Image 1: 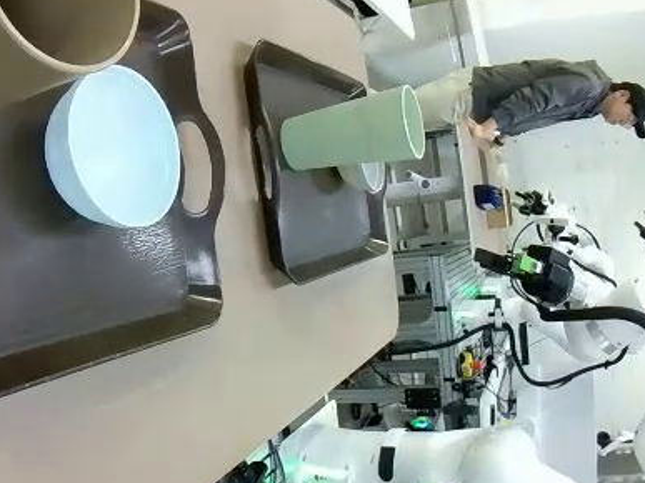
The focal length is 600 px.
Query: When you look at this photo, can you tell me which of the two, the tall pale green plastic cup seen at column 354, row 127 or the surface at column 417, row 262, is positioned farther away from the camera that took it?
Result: surface at column 417, row 262
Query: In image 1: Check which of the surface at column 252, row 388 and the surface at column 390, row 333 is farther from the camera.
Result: surface at column 390, row 333
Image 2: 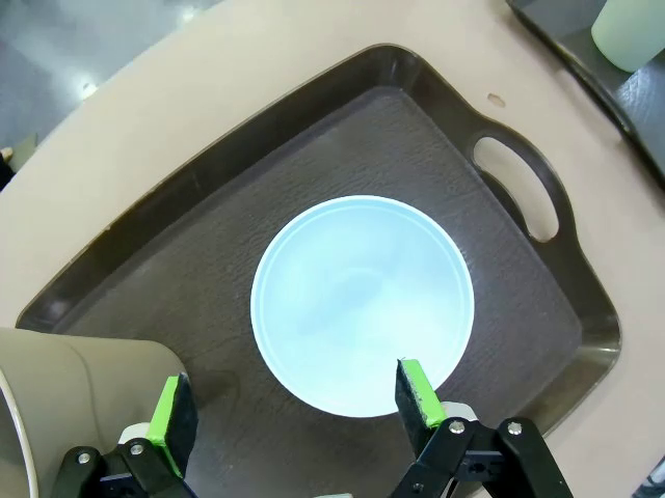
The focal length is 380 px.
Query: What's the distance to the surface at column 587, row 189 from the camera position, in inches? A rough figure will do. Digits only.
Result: 10
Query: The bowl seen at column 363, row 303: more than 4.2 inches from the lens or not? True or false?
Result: True
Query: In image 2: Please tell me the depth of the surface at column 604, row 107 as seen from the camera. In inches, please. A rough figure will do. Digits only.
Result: 10
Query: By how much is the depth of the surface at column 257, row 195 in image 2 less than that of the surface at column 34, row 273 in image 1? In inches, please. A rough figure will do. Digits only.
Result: 4
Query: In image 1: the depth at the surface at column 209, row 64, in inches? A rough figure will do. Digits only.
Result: 24
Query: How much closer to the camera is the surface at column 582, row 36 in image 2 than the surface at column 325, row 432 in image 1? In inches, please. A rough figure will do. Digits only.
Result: 30
